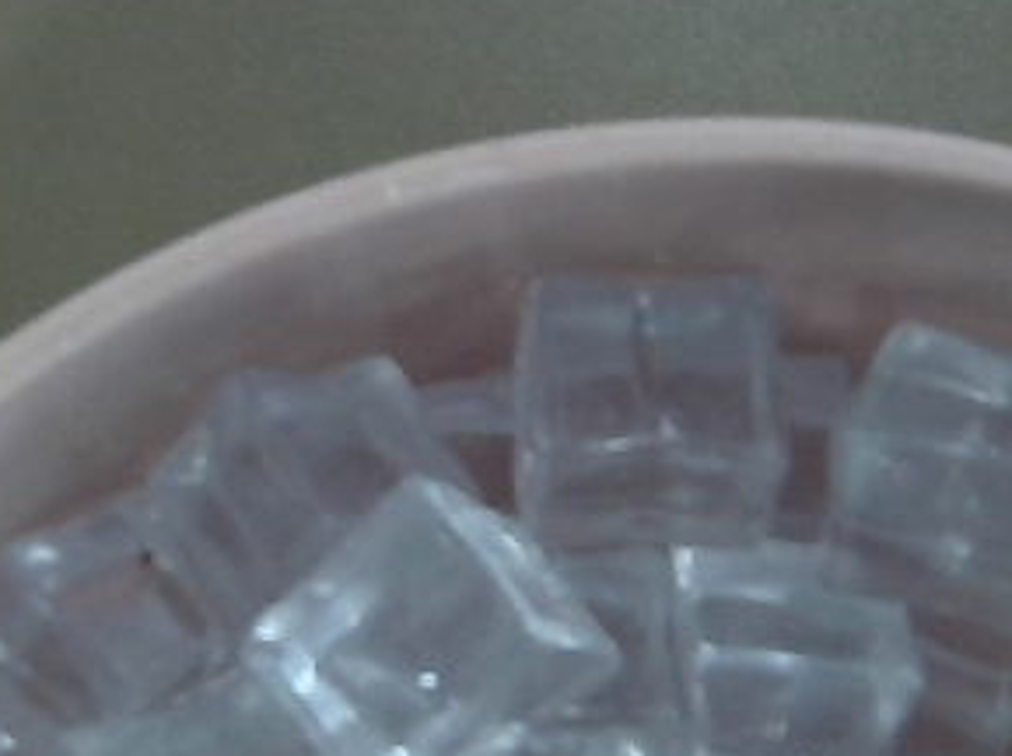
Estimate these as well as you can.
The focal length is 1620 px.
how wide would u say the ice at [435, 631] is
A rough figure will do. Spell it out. one inch
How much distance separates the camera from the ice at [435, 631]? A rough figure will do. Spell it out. six inches
